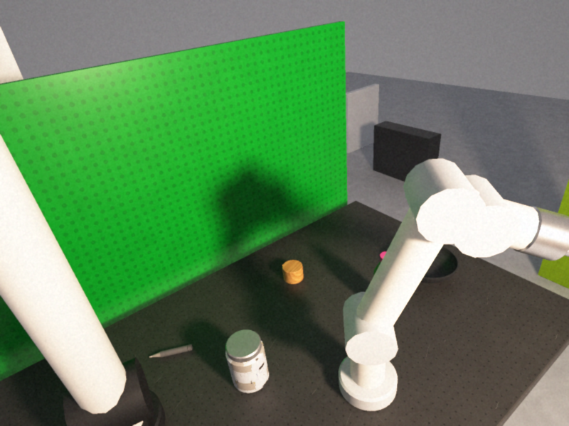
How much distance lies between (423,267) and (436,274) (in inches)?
19.12

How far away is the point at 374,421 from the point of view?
2.190 feet

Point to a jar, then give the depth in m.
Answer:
[247, 361], 0.690 m

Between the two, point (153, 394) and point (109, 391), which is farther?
point (153, 394)

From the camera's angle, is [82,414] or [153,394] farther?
[153,394]

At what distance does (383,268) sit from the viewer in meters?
0.567

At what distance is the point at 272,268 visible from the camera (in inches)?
41.76

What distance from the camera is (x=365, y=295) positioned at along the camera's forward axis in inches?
23.98

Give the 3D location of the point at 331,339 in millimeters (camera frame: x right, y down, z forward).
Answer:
(105, 281, 829)

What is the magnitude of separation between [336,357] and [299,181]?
1.955ft

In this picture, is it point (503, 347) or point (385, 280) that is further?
point (503, 347)

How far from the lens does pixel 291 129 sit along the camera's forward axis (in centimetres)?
112.1

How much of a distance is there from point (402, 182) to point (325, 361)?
7.435 ft

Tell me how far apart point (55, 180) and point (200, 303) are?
1.448ft

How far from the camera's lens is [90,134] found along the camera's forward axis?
2.629ft

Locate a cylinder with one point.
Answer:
(292,272)

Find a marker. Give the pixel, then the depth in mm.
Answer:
(173, 351), 831 mm

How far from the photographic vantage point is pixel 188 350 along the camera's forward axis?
83.6 cm

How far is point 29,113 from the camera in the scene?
724 mm

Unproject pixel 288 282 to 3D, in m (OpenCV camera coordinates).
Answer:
(0.010, 0.185, 0.998)
